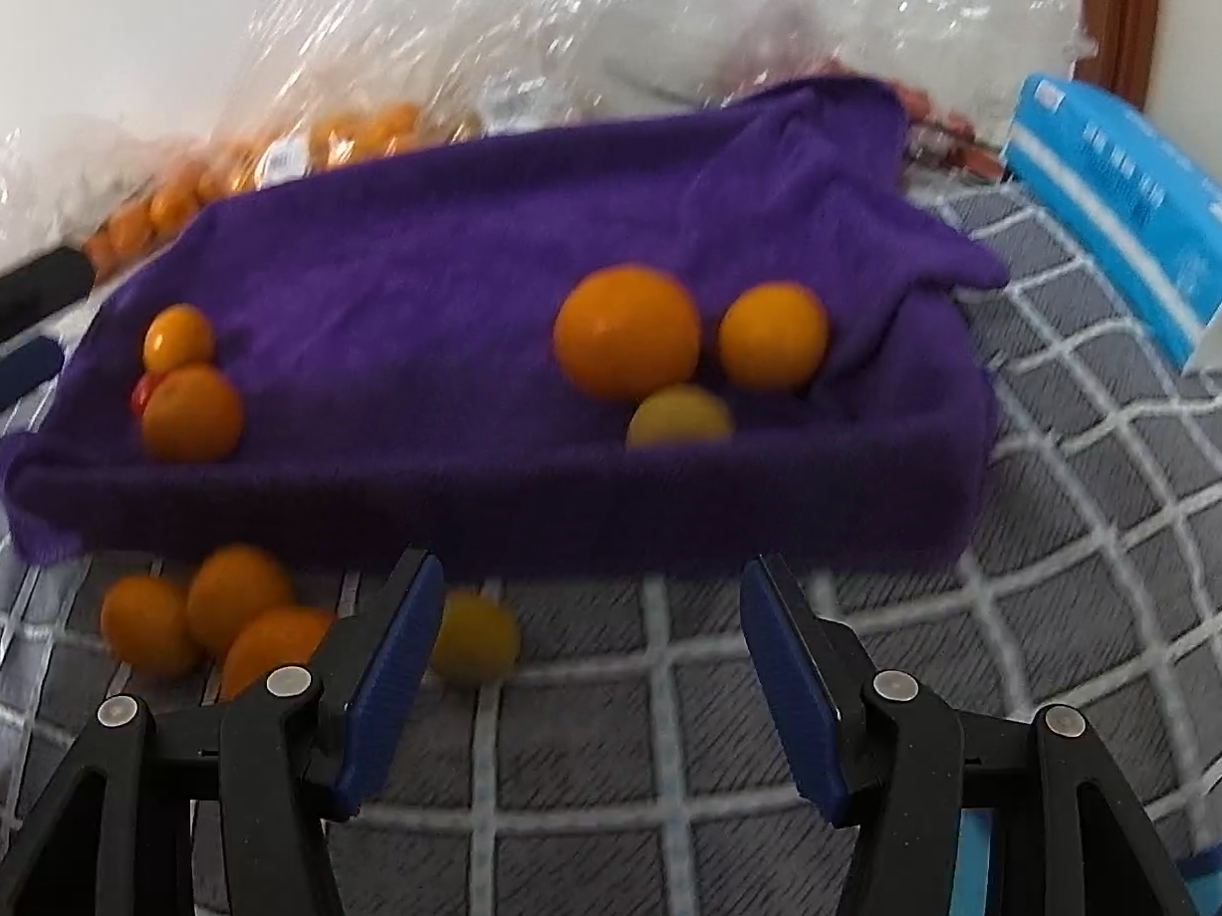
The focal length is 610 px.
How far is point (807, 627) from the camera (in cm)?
8.6
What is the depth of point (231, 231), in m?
0.287
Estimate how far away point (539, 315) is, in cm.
22.5
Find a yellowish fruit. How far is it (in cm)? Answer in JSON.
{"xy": [477, 638], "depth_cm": 13.0}
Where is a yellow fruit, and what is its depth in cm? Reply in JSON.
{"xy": [678, 417], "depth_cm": 15.3}
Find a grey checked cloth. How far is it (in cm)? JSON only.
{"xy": [681, 736], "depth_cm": 12.1}
